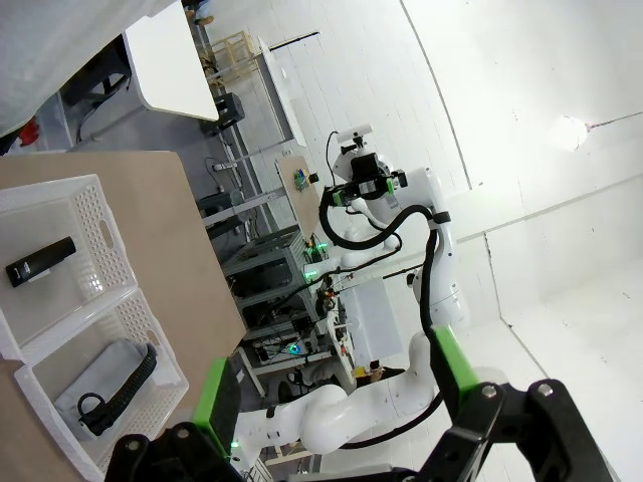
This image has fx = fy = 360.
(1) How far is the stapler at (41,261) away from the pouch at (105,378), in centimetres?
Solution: I get 20.9 cm.
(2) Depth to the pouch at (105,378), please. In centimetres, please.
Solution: The camera is 48.4 cm from the pouch at (105,378).
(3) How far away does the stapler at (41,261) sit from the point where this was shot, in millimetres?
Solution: It's roughly 413 mm from the lens.
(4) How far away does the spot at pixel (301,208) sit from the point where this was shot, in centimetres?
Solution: Estimated at 242.6 cm.
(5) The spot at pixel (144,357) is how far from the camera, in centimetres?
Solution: 55.2 cm.
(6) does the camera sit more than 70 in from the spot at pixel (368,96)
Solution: Yes
